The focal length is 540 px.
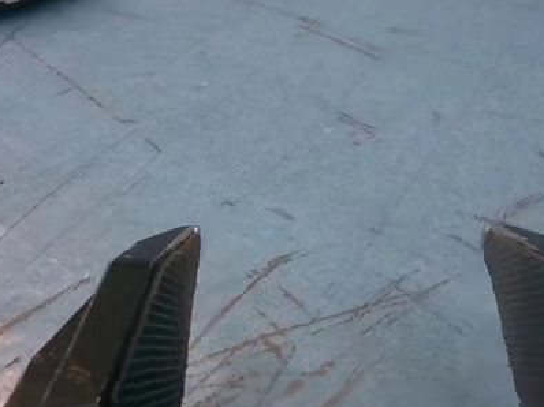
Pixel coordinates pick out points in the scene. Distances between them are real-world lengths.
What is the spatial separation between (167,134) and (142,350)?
122 millimetres

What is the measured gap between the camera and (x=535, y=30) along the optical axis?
0.21 metres

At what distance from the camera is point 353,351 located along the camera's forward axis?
0.12 meters

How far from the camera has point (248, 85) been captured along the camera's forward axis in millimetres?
199

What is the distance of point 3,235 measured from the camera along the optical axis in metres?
0.15

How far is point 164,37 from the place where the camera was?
0.23 metres

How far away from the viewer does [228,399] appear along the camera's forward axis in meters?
0.12

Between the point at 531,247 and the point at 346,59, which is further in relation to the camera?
the point at 346,59

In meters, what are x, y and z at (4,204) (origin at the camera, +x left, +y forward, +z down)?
(0.081, 0.164, 0.000)

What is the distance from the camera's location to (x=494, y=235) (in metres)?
0.10

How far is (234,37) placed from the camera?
8.80 inches

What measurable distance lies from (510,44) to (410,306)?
131 millimetres

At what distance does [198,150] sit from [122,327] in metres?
0.11

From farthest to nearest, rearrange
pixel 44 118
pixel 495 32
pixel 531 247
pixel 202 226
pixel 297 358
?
pixel 495 32 > pixel 44 118 > pixel 202 226 > pixel 297 358 > pixel 531 247

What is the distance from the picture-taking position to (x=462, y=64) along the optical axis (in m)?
0.20

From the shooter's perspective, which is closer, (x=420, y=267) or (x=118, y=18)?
(x=420, y=267)

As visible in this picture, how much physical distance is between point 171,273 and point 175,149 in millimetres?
99

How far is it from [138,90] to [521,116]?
5.35 inches

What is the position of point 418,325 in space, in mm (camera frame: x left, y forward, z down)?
(-35, 128, 29)

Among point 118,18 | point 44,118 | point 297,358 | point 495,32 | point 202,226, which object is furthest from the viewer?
point 118,18

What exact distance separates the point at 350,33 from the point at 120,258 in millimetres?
168

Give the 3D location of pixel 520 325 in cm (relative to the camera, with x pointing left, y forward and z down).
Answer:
(-4.2, 9.1, 2.1)
